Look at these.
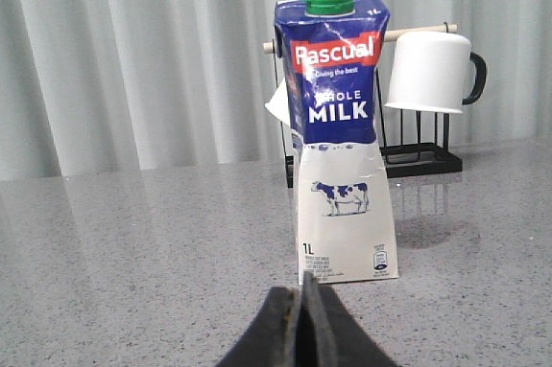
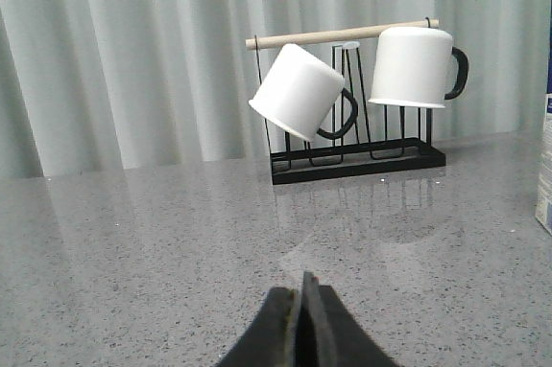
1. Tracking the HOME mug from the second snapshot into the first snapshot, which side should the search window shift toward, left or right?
right
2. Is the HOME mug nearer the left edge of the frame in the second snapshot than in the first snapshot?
yes
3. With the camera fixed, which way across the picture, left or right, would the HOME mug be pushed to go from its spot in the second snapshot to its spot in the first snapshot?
right
